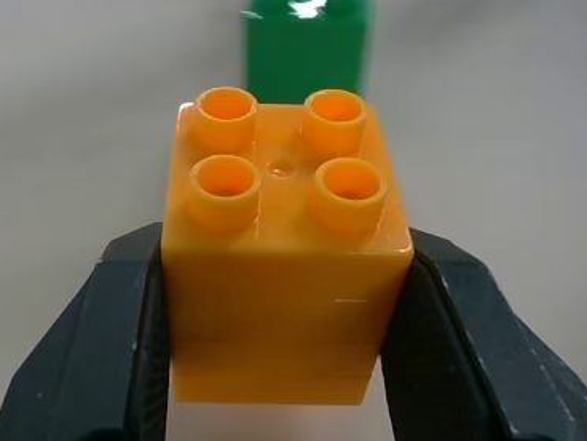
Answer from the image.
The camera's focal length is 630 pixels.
**Of pixel (112, 285) and pixel (342, 23), which one is farther from the camera? Return JSON.**
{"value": "pixel (342, 23)"}

**Estimate the distance from the camera to pixel (58, 334). Use inches. Return JSON.**
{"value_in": 3}

**Distance of pixel (340, 79) from the lens, in inches? Return JSON.**
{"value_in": 6}

**Tell me the distance from the viewpoint to pixel (208, 256). Use inches. Return JSON.**
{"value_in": 3}

**How much more distant from the viewpoint is pixel (203, 358) than pixel (45, 355), in inches? Return JSON.**
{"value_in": 1}

